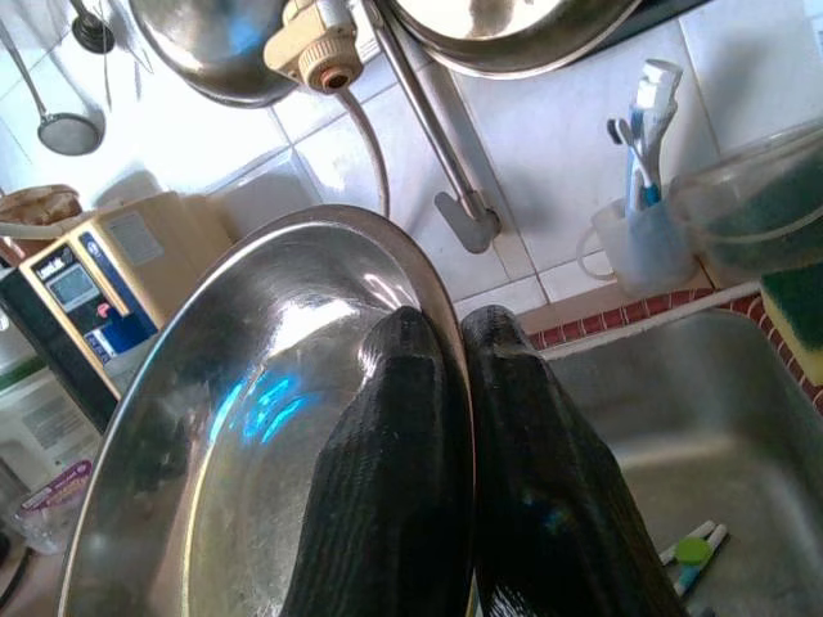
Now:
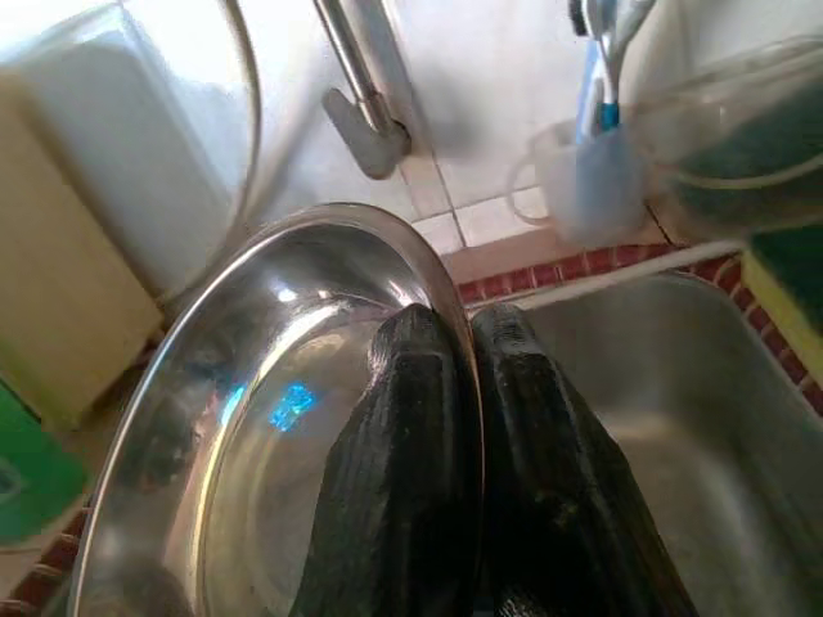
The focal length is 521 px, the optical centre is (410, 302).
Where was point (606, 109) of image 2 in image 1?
[648, 190]
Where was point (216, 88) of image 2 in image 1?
[357, 197]
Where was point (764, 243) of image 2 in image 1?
[769, 280]
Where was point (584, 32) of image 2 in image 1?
[620, 142]
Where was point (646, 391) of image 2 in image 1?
[710, 414]
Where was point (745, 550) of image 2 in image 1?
[803, 541]
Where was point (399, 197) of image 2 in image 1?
[493, 265]
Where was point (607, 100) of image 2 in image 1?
[647, 184]
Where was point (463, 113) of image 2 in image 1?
[539, 200]
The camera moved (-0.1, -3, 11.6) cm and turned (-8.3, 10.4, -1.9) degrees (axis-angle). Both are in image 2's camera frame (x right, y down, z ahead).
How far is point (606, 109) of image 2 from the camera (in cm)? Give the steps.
Same point in image 1: (648, 190)
Lens distortion: small
With the camera's turn undone = (648, 190) rotated by (8.3, -10.4, 1.9) degrees = (553, 124)
Shift in x = 553 - 606 = -53 px
Pixels from centre = 553 - 410 = 143 px
Depth = (focal length · move right - pixels from centre · move ahead) / shift = (521 · (-0.1) - 143 · 11.6) / (-53) = (-52.1 - 1658.8) / (-53) = -1710.9 / (-53) = 32.3 cm
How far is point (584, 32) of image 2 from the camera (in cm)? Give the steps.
Same point in image 1: (620, 142)
Lens distortion: small
With the camera's turn undone = (620, 142) rotated by (8.3, -10.4, 1.9) degrees = (531, 72)
Shift in x = 531 - 584 = -53 px
Pixels from centre = 531 - 410 = 121 px
Depth = (focal length · move right - pixels from centre · move ahead) / shift = (521 · (-0.1) - 121 · 11.6) / (-53) = (-52.1 - 1403.6) / (-53) = -1455.7 / (-53) = 27.5 cm
